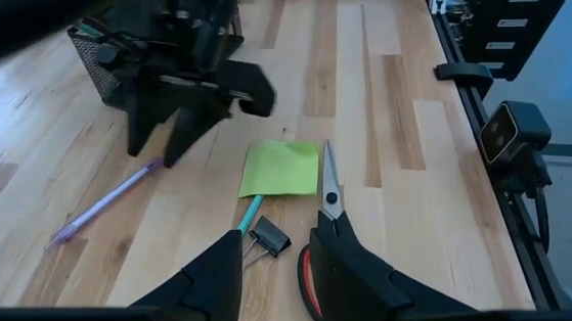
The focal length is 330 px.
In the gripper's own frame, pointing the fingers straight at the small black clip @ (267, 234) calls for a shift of 0.6 centimetres to the right and 8.0 centimetres down.
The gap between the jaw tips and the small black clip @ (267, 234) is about 17.8 centimetres.
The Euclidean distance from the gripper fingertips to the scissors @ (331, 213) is 19.9 centimetres.
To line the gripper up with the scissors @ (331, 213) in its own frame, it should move 6.3 centimetres to the right and 6.8 centimetres down.
